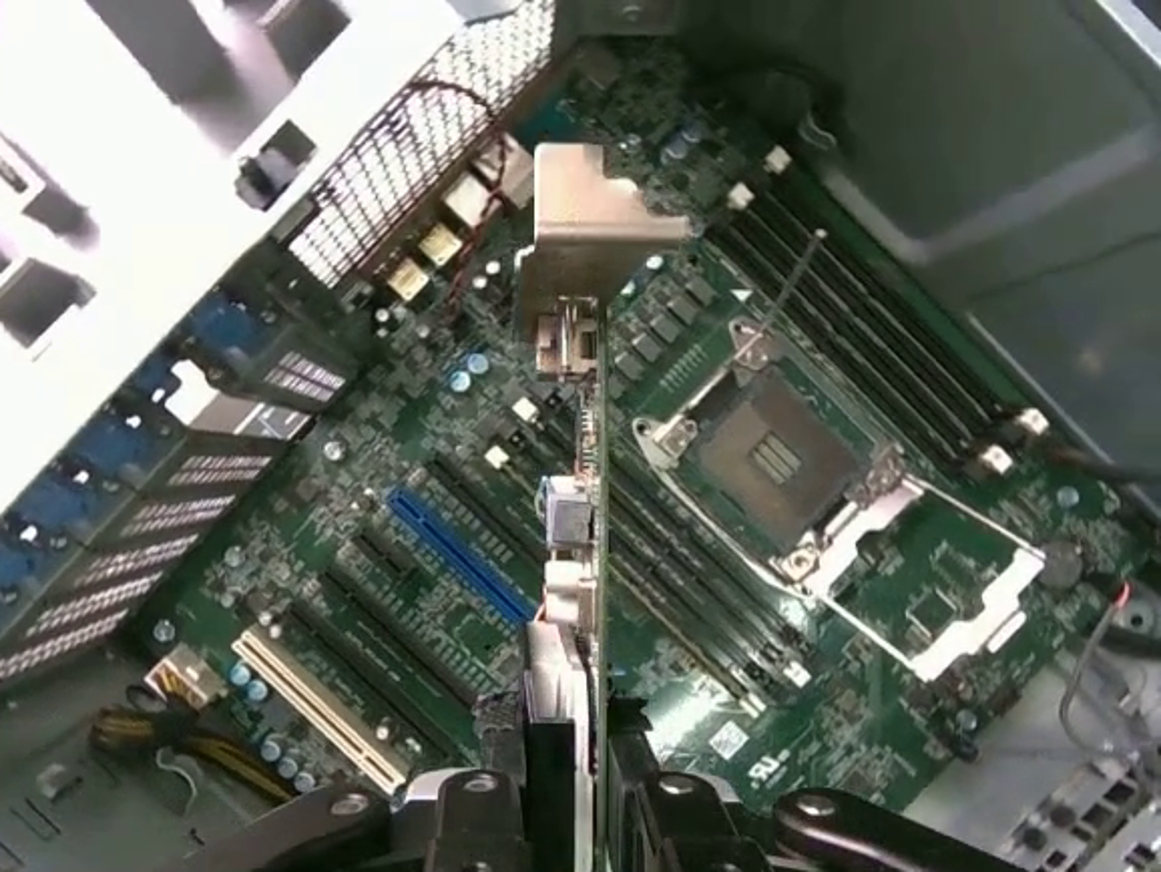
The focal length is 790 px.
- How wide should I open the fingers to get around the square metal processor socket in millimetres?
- 57 millimetres.
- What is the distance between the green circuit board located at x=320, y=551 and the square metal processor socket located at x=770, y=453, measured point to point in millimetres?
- 185 millimetres.
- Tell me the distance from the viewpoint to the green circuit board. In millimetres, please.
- 317 millimetres.
